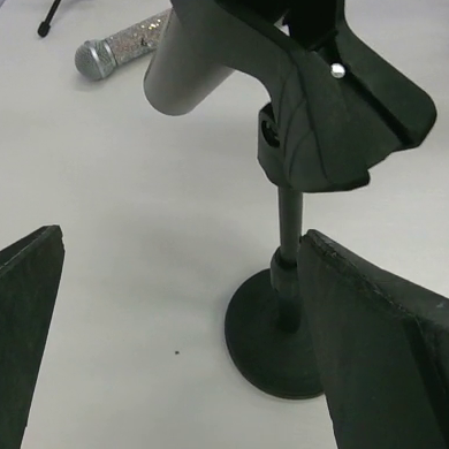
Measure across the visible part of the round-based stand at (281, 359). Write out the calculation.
True size ≈ 9.8 cm
Endpoints: (235, 294), (308, 398)
Size in the image = √((308 - 235)² + (398 - 294)²) = 127 px
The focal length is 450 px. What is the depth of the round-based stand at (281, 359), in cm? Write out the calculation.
Depth = focal length · true size / size in the image = 450 · 9.8 / 127 = 34.7 cm
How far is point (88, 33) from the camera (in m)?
0.67
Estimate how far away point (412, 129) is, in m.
0.12
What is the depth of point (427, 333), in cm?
7.0
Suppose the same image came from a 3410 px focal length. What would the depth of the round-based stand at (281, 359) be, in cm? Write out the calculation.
Depth = focal length · true size / size in the image = 3410 · 9.8 / 127 = 263.1 cm
